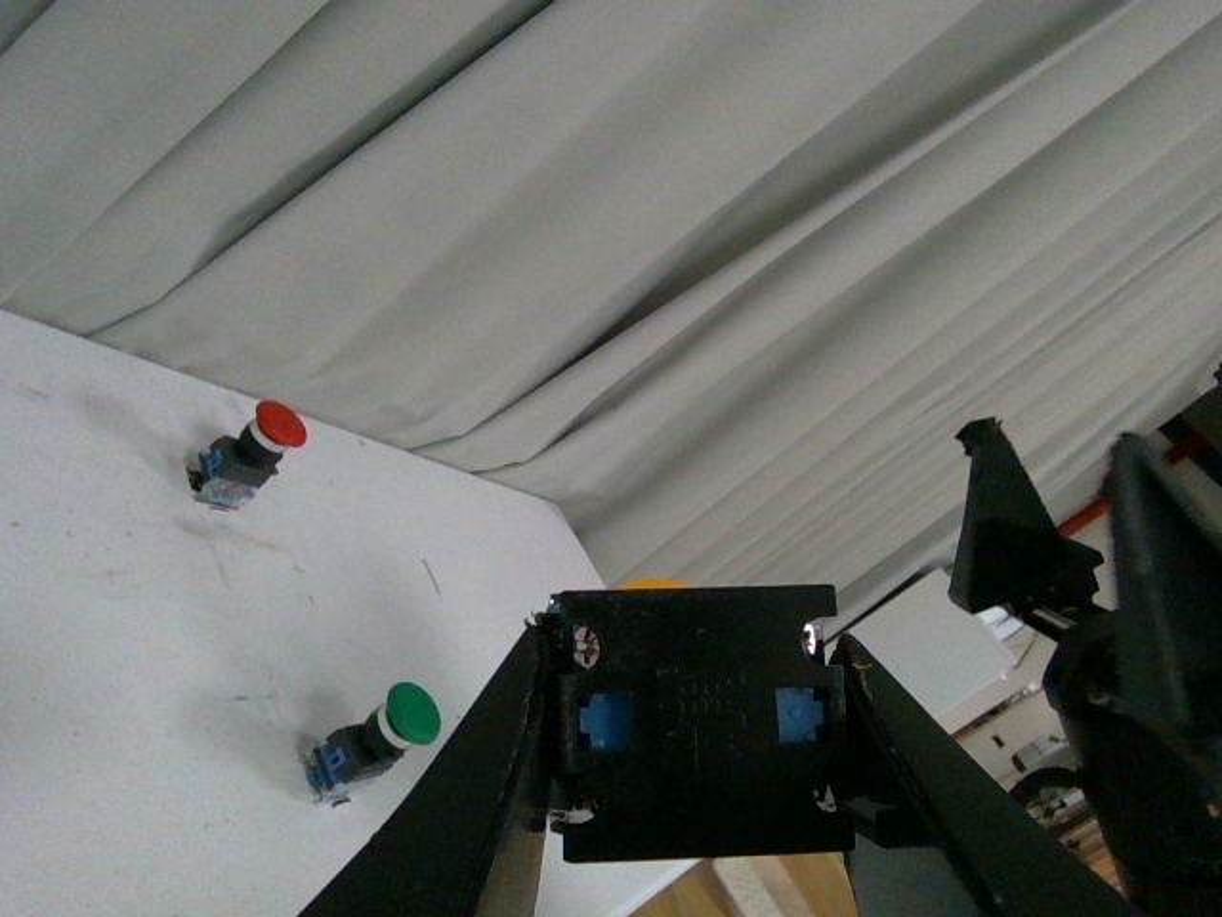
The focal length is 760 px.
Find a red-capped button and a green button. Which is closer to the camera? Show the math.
Red-capped button: at (277, 421), depth ≈ 49.9 cm
Green button: at (413, 715), depth ≈ 43.0 cm
Depths: 43.0 < 49.9
Answer: green button
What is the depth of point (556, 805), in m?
0.085
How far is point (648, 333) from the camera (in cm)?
78.3
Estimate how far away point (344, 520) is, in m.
0.624
